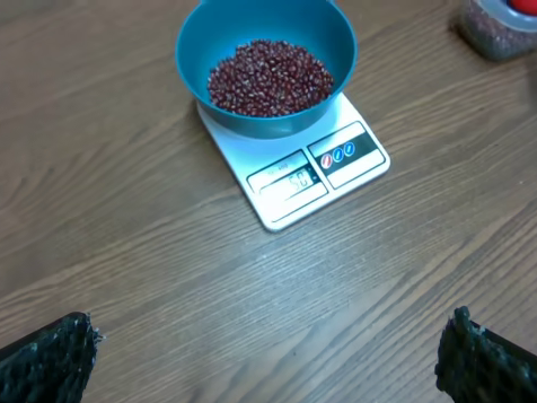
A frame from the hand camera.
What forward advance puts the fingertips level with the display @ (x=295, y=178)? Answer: 28.1 cm.
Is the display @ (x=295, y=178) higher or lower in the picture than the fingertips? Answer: Higher.
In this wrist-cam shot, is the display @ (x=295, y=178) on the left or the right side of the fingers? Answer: Right.
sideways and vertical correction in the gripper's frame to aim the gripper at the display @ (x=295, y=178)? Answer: 2.2 cm right; 7.1 cm down.
